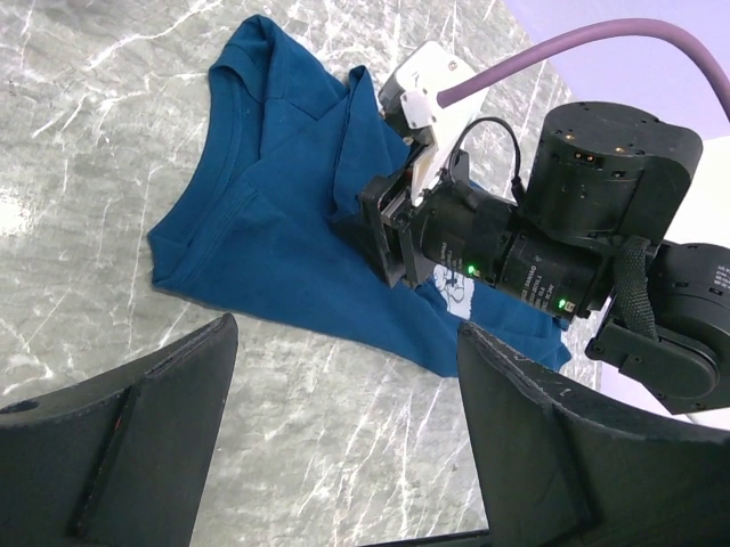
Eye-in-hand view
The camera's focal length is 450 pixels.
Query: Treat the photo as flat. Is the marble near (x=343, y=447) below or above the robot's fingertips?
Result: below
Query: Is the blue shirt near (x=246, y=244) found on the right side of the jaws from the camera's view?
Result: no
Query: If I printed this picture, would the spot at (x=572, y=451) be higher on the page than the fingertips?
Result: no
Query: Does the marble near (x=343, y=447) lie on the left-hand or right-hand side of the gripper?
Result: left
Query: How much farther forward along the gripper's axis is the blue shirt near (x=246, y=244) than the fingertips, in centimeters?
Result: approximately 15.5 cm
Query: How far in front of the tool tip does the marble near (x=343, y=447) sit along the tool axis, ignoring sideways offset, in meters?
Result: approximately 0.056 m
